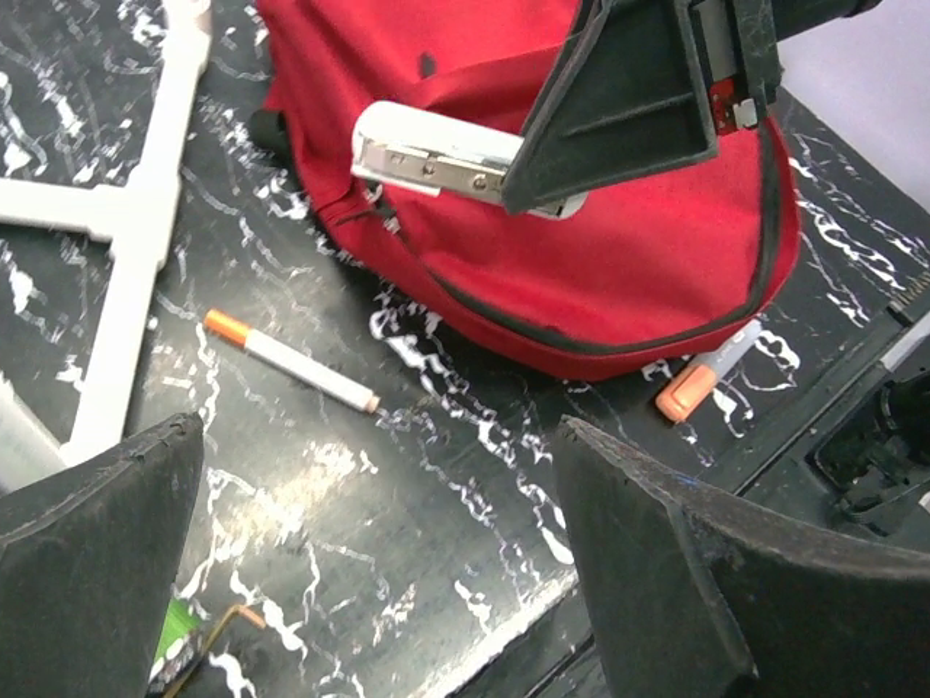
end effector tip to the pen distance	25.7 cm.
